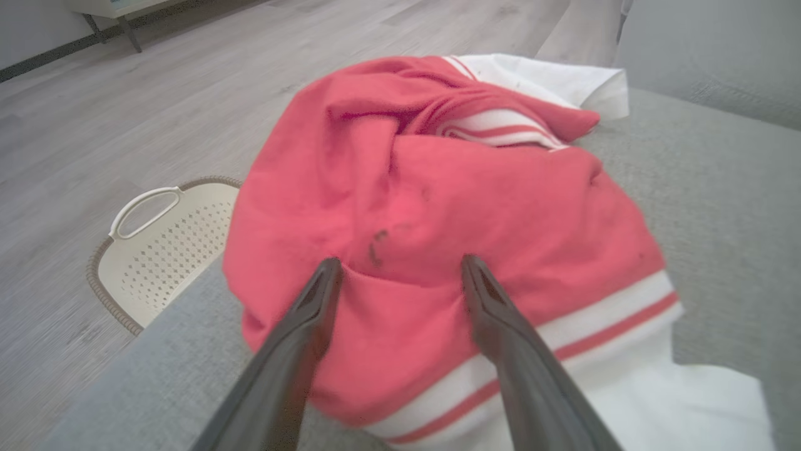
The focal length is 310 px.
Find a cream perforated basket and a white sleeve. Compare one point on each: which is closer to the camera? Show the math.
Cream perforated basket: at (163, 244), depth ≈ 49.3 cm
White sleeve: at (676, 401), depth ≈ 8.3 cm
Compare the depths: 8.3 < 49.3
Answer: white sleeve
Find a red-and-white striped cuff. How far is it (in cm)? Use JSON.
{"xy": [594, 319], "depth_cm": 8.6}
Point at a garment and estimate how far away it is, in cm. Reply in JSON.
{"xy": [438, 206], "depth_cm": 9.8}
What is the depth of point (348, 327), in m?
0.088
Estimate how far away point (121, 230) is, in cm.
47.3
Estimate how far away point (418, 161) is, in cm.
11.1
